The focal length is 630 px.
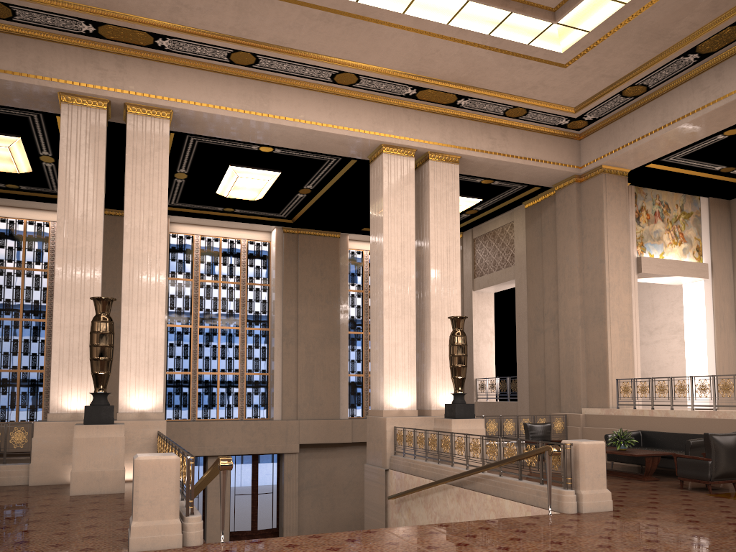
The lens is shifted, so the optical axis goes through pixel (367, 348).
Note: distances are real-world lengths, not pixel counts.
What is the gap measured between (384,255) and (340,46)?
380 centimetres

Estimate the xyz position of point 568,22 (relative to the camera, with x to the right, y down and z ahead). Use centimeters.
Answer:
(322, -522, 1014)

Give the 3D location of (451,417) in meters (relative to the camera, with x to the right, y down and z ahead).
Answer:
(1.48, 1.23, 11.25)

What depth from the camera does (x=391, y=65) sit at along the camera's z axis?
11422mm

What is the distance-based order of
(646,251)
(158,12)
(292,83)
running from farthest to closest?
(646,251), (292,83), (158,12)

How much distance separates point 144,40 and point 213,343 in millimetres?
9308

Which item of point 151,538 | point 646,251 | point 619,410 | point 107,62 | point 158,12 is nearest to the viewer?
point 151,538

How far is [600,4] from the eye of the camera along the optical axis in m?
9.68

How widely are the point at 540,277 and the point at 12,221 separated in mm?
13727

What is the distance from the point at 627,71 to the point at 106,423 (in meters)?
10.8

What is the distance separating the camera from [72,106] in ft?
34.5

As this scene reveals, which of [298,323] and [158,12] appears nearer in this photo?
[158,12]

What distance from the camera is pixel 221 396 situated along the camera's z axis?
18307 millimetres

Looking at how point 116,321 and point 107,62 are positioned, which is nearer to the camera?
point 107,62

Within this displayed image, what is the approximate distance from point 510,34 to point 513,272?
24.0 ft

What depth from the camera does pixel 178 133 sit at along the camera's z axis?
12.0m

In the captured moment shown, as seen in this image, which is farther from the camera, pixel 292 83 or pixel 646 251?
pixel 646 251

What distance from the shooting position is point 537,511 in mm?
7653

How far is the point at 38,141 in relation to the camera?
1283cm

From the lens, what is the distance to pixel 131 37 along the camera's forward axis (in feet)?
34.1

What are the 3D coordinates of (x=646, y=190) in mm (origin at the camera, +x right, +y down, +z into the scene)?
(6702, -3816, 15237)

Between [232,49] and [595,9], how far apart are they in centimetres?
590

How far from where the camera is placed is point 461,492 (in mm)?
9319
